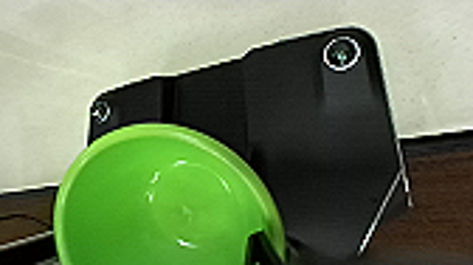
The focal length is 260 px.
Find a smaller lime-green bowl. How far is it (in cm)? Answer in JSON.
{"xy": [170, 204], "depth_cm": 17.2}
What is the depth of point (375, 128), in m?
0.381
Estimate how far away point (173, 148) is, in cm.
16.0
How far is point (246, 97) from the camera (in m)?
0.464
